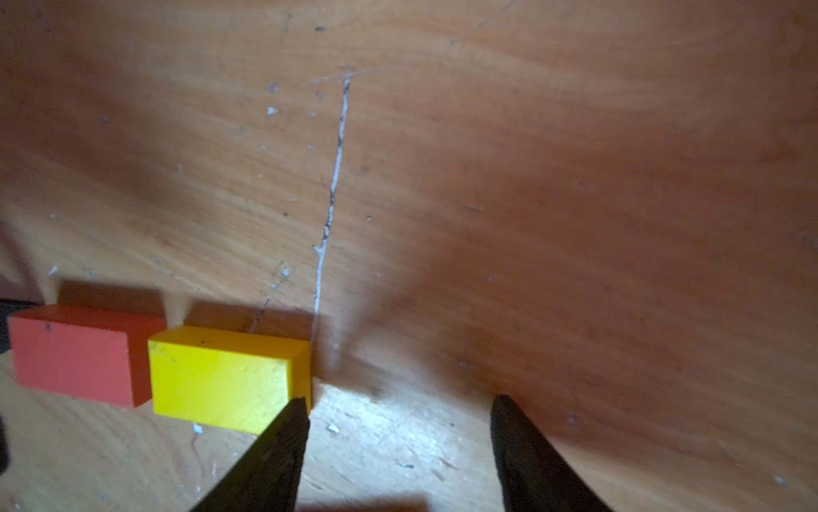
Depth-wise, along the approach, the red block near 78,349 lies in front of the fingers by 2.4 centimeters.
